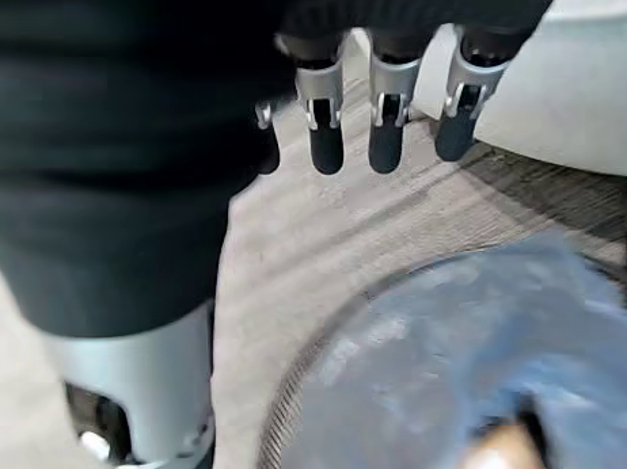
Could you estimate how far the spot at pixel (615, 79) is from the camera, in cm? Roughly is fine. roughly 30 cm
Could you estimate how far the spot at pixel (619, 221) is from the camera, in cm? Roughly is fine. roughly 54 cm
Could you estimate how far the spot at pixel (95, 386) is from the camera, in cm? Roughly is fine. roughly 7 cm
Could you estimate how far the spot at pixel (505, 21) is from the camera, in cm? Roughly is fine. roughly 8 cm
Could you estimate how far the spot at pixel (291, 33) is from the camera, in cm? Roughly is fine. roughly 8 cm
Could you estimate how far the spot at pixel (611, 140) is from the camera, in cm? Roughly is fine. roughly 34 cm
